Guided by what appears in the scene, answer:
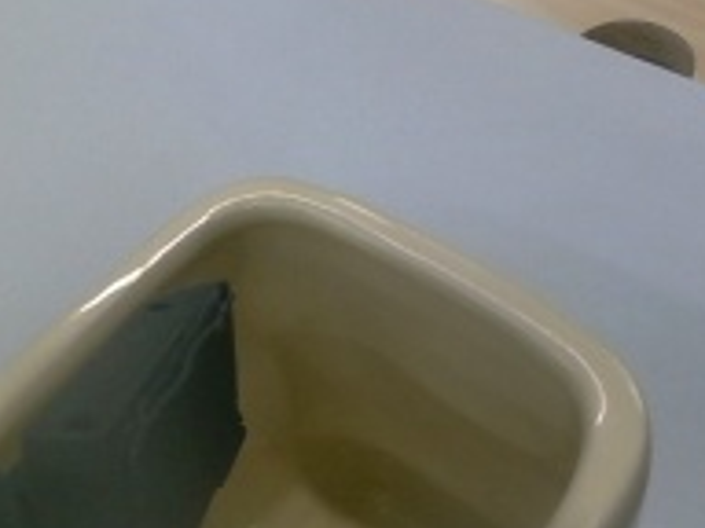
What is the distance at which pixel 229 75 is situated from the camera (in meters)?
0.312

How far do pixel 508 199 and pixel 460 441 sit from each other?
11.9 cm

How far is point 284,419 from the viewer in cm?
18.5

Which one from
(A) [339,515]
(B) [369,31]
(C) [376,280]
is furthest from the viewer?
(B) [369,31]

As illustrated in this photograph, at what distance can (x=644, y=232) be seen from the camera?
0.237 meters

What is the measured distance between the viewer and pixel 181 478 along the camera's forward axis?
0.265ft

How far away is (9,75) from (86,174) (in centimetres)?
7.5

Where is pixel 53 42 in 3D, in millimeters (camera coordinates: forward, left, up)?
(344, 123, 92)

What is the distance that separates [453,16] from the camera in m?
0.309

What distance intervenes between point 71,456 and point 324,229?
66 mm

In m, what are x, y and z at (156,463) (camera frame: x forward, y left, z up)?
(0.075, 0.018, -0.019)

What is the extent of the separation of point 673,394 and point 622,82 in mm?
121

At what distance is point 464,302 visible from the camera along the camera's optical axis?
117 mm

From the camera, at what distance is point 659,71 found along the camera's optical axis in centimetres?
27.4

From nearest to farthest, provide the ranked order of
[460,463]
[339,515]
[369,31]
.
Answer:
[460,463], [339,515], [369,31]

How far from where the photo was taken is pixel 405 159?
0.890ft

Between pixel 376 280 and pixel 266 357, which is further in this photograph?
pixel 266 357

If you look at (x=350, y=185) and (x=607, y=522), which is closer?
(x=607, y=522)

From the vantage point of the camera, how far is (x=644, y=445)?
0.322 ft

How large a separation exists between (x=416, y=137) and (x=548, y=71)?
0.055 metres

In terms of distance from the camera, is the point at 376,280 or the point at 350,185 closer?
the point at 376,280

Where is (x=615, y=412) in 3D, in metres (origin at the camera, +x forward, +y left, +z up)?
(0.100, -0.034, -0.019)

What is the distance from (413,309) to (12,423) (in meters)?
0.061
